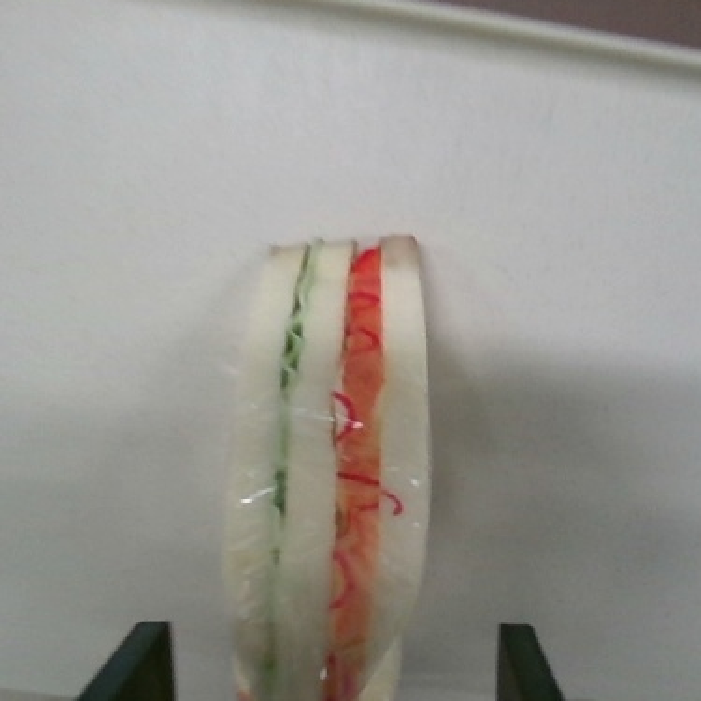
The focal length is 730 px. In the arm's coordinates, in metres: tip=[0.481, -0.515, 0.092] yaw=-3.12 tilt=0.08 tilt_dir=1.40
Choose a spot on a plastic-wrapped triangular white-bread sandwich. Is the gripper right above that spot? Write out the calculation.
Plastic-wrapped triangular white-bread sandwich: at (328, 520)
Spot straight below the gripper: (341, 638)
Offset right in the picture ≈ -0.003 m
Offset up in the picture ≈ 0.025 m
Picture right, in the arm's axes = (cos(yaw), sin(yaw)) = (cos(-3.12), sin(-3.12)) = (-1.000, -0.022)
Picture up, in the arm's axes = (-sin(yaw), cos(yaw)) = (0.022, -1.000)
Move = offset right * picture right + offset up * picture up = -0.003 * (-1.000, -0.022) + 0.025 * (0.022, -1.000) = (0.004, -0.025) m
Target = tip + move = (0.481, -0.515) + (0.004, -0.025) = (0.485, -0.540) m
Length of the move = sqrt(0.004^2 + (-0.025)^2) = 0.025 m
Lined up (within 0.02 m)? 0.025 >= 0.02, so no
